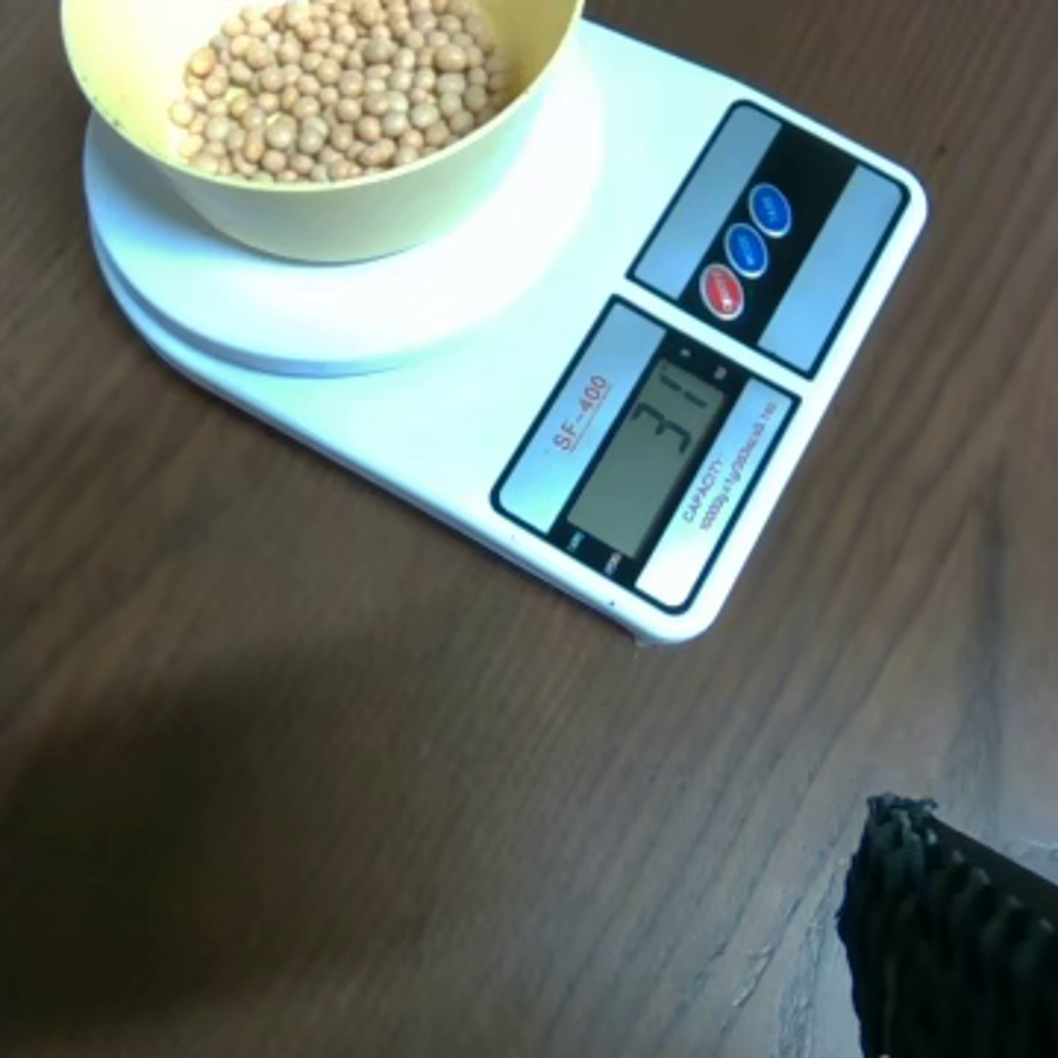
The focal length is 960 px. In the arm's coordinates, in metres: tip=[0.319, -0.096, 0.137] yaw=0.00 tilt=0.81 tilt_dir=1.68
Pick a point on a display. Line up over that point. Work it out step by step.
Display: at (656, 465)
Spot straight below the gripper: (468, 875)
Offset right in the image ≈ 0.049 m
Offset up in the image ≈ 0.097 m
Image right, in the arm's axes = (cos(yaw), sin(yaw)) = (cos(0.00), sin(0.00)) = (1.000, 0.000)
Image up, in the arm's axes = (-sin(yaw), cos(yaw)) = (0.000, 1.000)
Move = offset right × image right + offset up × image up = 0.049 × (1.000, 0.000) + 0.097 × (0.000, 1.000) = (0.049, 0.097) m
Target = tip + move = (0.319, -0.096) + (0.049, 0.097) = (0.368, 0.001) m
Length of the move = √(0.049² + 0.097²) = 0.109 m
Already lined up (within 0.02 m)? 0.109 ≥ 0.02, so no
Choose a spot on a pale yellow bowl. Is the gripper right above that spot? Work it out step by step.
Pale yellow bowl: at (342, 218)
Spot straight below the gripper: (468, 875)
Offset right in the image ≈ -0.023 m
Offset up in the image ≈ 0.137 m
Image right, in the arm's axes = (cos(yaw), sin(yaw)) = (cos(0.00), sin(0.00)) = (1.000, 0.000)
Image up, in the arm's axes = (-sin(yaw), cos(yaw)) = (0.000, 1.000)
Move = offset right × image right + offset up × image up = -0.023 × (1.000, 0.000) + 0.137 × (0.000, 1.000) = (-0.023, 0.137) m
Target = tip + move = (0.319, -0.096) + (-0.023, 0.137) = (0.296, 0.041) m
Length of the move = √((-0.023)² + 0.137²) = 0.139 m
Lined up (within 0.02 m)? 0.139 ≥ 0.02, so no
